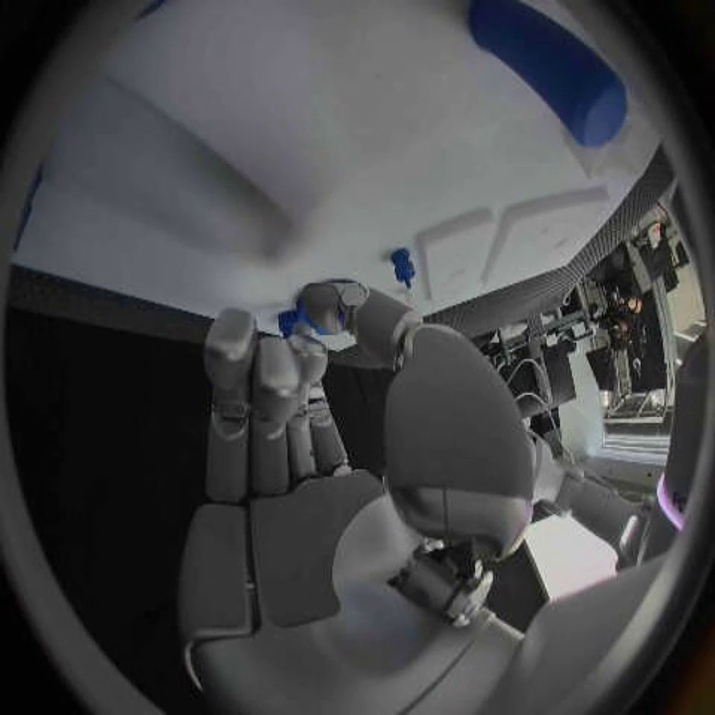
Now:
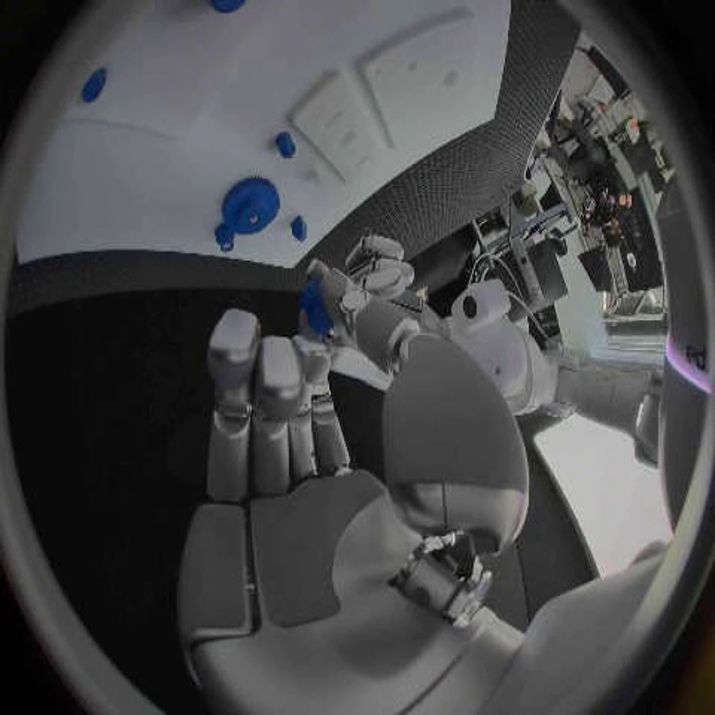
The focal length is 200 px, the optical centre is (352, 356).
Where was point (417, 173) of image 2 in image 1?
[482, 297]
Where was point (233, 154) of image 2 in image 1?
[334, 248]
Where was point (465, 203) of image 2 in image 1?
[501, 314]
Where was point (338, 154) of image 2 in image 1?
[436, 280]
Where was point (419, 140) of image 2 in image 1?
[500, 276]
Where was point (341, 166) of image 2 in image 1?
[431, 289]
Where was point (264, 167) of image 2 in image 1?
[360, 272]
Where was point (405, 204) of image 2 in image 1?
[457, 316]
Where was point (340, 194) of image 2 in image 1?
[412, 306]
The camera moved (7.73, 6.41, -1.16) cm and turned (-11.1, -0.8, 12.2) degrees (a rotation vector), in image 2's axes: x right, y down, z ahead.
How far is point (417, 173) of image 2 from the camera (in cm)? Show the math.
Match in image 1: (482, 297)
Lens distortion: too large to triangulate
Estimated depth ≈ 25.4 cm
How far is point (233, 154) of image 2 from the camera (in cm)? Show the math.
Match in image 1: (334, 248)
Lens distortion: too large to triangulate
Estimated depth ≈ 11.8 cm
